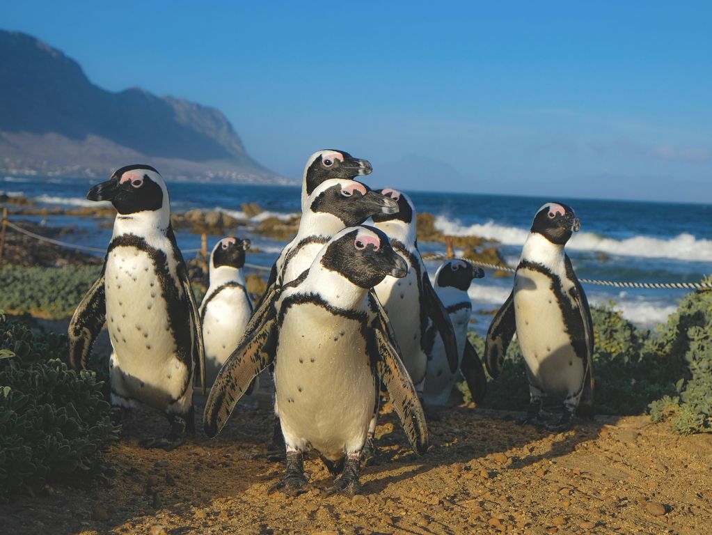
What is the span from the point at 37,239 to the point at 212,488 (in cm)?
1725

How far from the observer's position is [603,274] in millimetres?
20547

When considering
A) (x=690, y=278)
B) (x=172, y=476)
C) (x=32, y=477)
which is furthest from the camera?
(x=690, y=278)

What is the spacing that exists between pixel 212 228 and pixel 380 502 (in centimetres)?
2769

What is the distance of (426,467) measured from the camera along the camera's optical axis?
3996 mm

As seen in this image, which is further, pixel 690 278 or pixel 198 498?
pixel 690 278

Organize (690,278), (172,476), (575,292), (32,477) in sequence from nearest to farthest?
(32,477), (172,476), (575,292), (690,278)

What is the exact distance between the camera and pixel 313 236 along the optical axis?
4.17 metres

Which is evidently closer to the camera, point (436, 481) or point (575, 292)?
point (436, 481)

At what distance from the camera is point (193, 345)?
436 centimetres

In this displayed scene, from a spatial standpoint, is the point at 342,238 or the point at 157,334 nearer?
the point at 342,238

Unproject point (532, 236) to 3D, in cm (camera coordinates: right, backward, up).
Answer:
(121, -509, 21)

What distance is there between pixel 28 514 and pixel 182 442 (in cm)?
144

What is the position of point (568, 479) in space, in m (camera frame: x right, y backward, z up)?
(1.12, -3.90, -1.11)

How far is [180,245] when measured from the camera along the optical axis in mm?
23047

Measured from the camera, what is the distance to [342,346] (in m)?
3.37

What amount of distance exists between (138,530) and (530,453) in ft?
7.92

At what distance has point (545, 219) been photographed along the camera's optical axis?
5.00 meters

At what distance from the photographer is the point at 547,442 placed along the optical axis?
4699 millimetres

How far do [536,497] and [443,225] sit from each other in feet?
111

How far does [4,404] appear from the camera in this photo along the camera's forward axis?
322 cm

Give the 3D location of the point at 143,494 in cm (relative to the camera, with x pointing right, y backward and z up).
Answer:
(-99, -347, -106)

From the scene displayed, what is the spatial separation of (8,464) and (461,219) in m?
44.7
